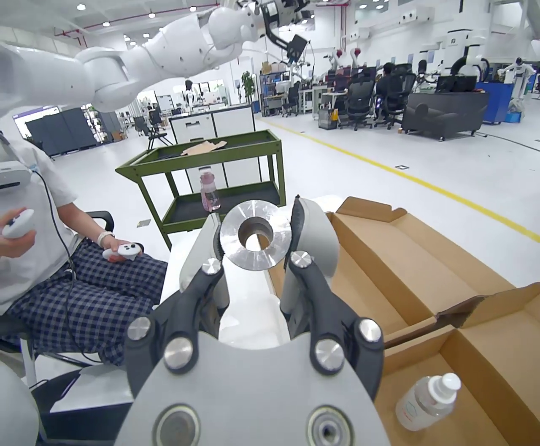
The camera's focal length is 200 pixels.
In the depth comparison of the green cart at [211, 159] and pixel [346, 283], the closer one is pixel [346, 283].
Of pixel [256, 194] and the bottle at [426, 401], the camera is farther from pixel [256, 194].
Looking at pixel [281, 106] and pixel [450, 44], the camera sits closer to pixel [450, 44].
